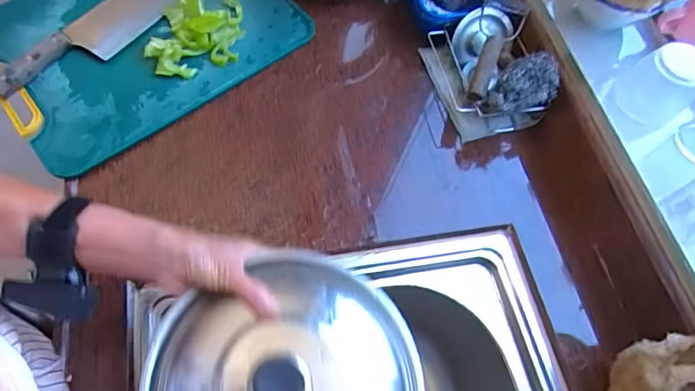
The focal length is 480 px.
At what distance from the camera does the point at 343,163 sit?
583mm

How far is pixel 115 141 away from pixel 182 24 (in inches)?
7.62

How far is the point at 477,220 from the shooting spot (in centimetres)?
57.6

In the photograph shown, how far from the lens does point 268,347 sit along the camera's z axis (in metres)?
0.38

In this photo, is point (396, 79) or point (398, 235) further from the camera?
point (396, 79)

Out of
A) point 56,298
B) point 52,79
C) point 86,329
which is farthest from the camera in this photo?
point 52,79

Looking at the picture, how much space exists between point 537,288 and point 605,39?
321 mm

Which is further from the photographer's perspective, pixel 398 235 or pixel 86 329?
pixel 398 235

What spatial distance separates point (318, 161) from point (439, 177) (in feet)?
0.48

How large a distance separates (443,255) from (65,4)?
60.5 cm

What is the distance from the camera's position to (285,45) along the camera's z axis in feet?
2.11

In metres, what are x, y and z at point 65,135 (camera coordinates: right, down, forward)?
(-0.341, -0.072, 0.540)

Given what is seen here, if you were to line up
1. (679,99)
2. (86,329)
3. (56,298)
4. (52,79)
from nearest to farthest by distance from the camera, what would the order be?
1. (56,298)
2. (86,329)
3. (679,99)
4. (52,79)

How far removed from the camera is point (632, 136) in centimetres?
59.7

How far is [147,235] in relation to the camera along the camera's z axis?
14.84 inches

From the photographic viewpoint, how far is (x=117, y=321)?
1.554ft

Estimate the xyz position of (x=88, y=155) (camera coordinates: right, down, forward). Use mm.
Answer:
(-308, -47, 533)

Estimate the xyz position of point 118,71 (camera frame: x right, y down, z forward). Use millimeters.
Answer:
(-304, -165, 598)

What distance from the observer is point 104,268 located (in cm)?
37.3

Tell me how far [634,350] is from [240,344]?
360 millimetres

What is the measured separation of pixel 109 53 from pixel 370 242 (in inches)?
16.43

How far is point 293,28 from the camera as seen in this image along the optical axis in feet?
2.13
